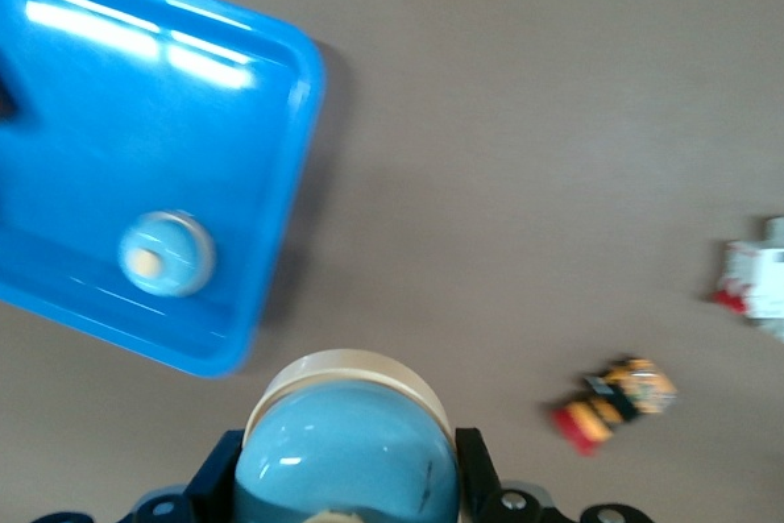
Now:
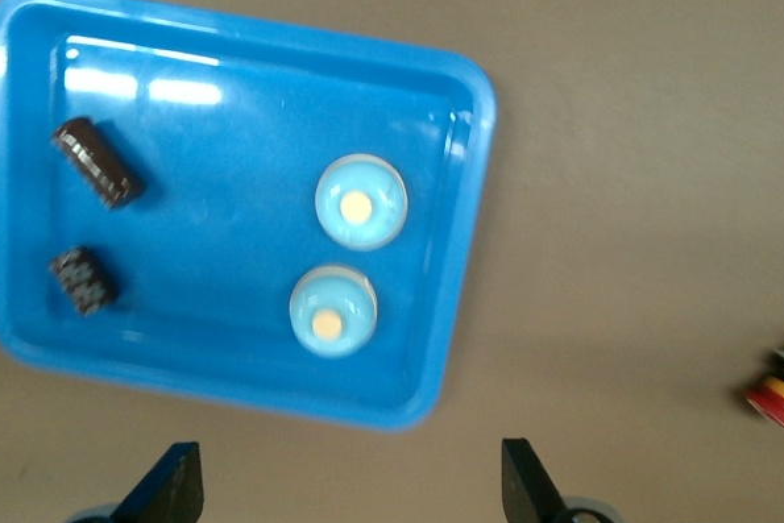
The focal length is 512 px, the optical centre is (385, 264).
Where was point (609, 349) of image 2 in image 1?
[426, 341]
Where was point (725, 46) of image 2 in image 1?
[565, 57]
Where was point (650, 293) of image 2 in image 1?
[470, 291]
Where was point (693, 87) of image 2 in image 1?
[531, 93]
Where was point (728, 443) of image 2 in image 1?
[534, 458]
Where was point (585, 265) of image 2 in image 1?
[410, 253]
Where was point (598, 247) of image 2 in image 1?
[424, 236]
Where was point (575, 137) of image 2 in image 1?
[411, 125]
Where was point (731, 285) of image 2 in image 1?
[552, 298]
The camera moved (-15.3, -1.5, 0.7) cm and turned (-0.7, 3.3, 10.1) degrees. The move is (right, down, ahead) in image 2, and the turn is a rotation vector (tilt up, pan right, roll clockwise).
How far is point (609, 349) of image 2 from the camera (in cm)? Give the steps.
Same point in image 1: (426, 341)
Lens distortion: small
Corrected for the turn = (426, 341) rotated by (0.7, -3.3, -10.1) degrees = (409, 329)
Disparity in x = 409 - 609 = -200 px
Pixels from centre = 409 - 385 = 24 px
Depth = (focal length × move right - pixels from centre × move ahead) / disparity = (512 × (-15.3) - 24 × 0.7) / (-200) = (-7833.6 - 16.8) / (-200) = -7850.4 / (-200) = 39.3 cm
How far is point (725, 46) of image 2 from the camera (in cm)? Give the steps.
Same point in image 1: (565, 57)
Lens distortion: small
Corrected for the turn = (565, 57) rotated by (0.7, -3.3, -10.1) degrees = (495, 28)
Disparity in x = 495 - 725 = -230 px
Pixels from centre = 495 - 385 = 110 px
Depth = (focal length × move right - pixels from centre × move ahead) / disparity = (512 × (-15.3) - 110 × 0.7) / (-230) = (-7833.6 - 77) / (-230) = -7910.6 / (-230) = 34.4 cm
